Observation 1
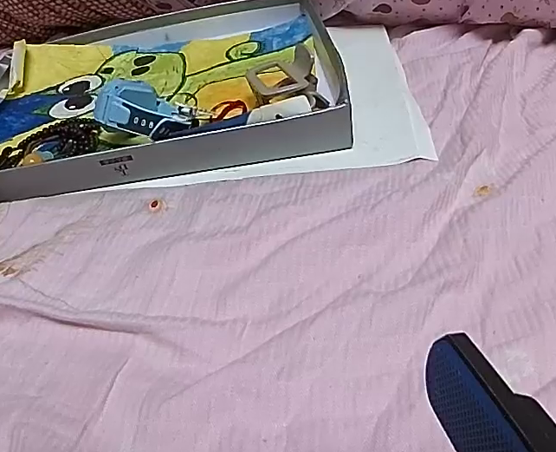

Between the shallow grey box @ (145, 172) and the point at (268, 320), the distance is 163 mm.
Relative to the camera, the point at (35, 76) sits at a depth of 524 mm.
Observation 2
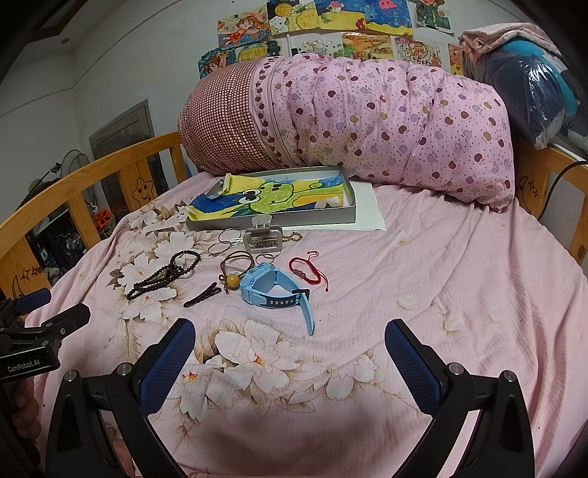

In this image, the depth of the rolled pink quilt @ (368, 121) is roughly 431 mm.
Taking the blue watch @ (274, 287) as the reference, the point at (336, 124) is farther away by 171 mm.
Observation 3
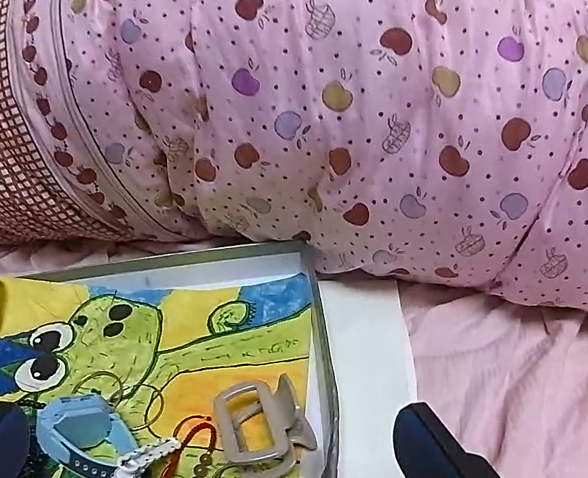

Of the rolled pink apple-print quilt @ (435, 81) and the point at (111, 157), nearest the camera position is the rolled pink apple-print quilt @ (435, 81).
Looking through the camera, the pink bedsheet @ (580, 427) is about 232 mm away.
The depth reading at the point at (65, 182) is 374 mm.
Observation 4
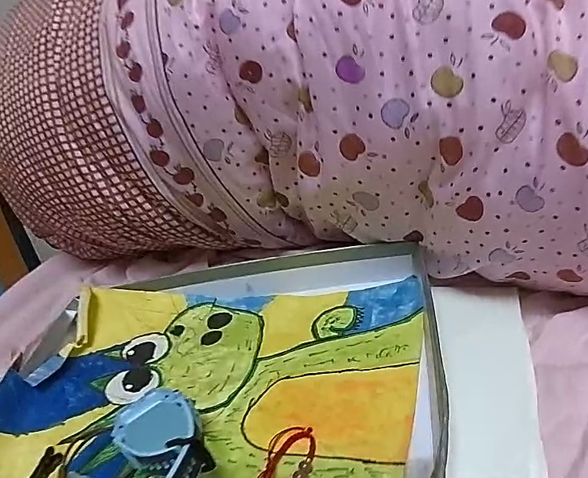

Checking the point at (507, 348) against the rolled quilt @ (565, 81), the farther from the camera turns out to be the point at (507, 348).
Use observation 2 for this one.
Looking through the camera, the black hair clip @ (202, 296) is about 291 mm away.
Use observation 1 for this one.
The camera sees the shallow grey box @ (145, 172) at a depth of 364 mm.
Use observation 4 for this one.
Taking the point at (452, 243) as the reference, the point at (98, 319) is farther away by 111 mm.
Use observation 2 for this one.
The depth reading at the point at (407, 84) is 376 mm.
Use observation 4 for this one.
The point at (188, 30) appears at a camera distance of 337 mm.
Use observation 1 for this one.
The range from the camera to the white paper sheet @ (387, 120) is 391 mm.
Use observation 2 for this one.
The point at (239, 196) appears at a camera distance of 575 mm.
